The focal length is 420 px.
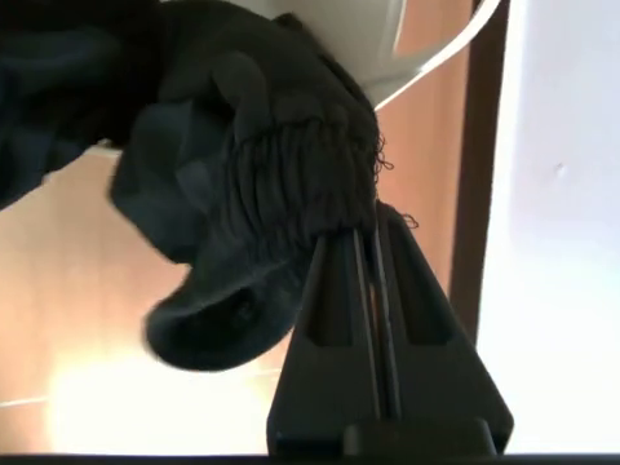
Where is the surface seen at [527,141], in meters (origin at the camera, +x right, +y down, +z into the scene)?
(0.296, -0.124, 0.549)

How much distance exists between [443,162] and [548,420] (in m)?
0.427

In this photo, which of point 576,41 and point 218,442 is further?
point 218,442

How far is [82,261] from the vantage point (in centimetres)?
54.4

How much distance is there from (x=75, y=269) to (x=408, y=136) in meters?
0.519

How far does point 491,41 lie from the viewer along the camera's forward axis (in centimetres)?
58.9

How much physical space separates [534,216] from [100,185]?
574mm

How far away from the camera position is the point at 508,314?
63.1 centimetres

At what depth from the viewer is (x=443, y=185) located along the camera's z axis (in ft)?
2.322

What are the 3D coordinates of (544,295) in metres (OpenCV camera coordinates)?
(0.326, 0.087, 0.560)

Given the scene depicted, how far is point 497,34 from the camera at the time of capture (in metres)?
0.575

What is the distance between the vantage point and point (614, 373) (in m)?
0.481

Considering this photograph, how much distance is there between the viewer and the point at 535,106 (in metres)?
0.530

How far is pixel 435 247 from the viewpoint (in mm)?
730

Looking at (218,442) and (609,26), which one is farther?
(218,442)

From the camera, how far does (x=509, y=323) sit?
631 millimetres

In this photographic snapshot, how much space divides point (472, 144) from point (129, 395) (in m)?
0.641

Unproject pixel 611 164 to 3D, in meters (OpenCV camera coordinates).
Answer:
(0.337, -0.076, 0.444)

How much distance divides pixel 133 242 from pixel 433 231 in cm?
47.7

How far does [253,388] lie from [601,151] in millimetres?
581
